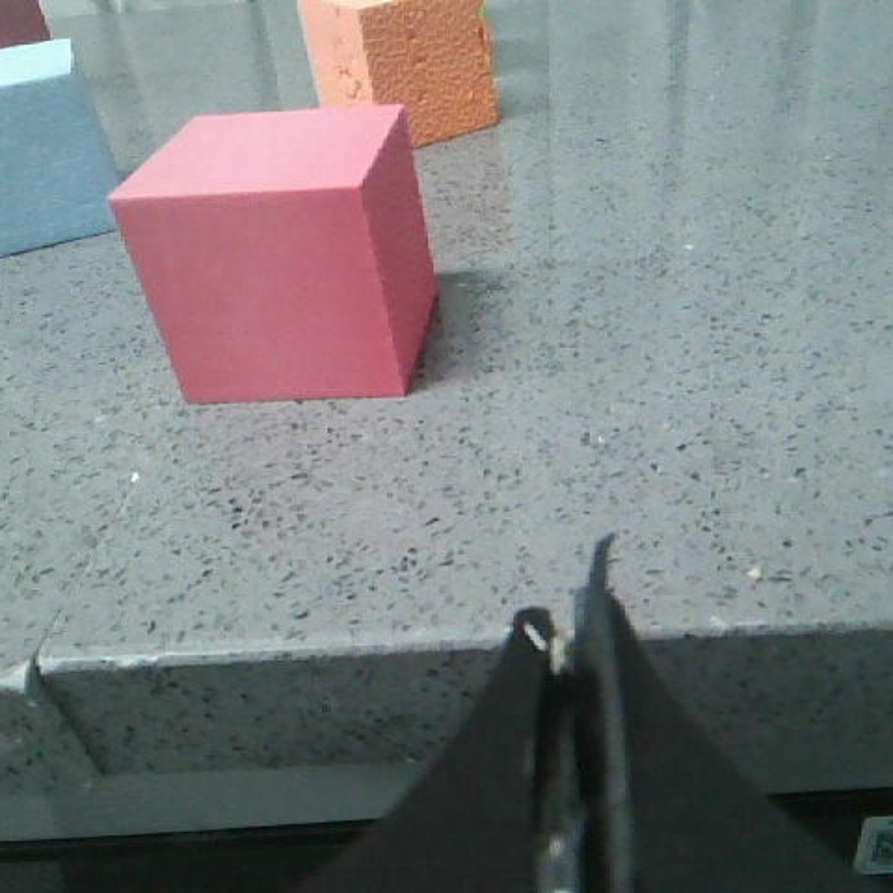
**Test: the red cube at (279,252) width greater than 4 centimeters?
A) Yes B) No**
A) Yes

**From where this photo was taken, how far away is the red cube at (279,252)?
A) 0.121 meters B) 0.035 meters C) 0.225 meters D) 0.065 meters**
C) 0.225 meters

